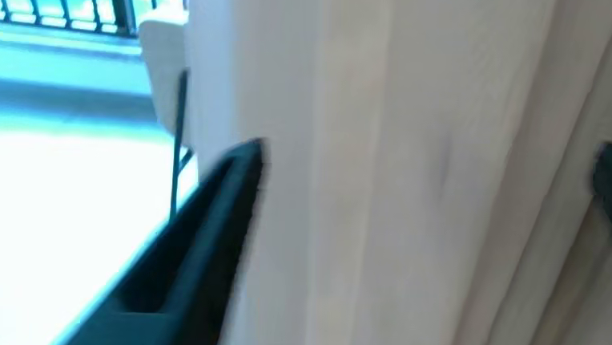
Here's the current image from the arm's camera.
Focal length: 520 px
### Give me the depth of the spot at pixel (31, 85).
2.59 m

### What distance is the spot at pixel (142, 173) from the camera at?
2.18 m

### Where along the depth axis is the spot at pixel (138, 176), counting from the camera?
2.16 m

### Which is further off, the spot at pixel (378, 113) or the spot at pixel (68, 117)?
the spot at pixel (68, 117)

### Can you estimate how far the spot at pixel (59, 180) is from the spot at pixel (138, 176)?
0.27 m

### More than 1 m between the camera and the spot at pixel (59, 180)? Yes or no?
yes

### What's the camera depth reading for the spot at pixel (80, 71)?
2.49 m

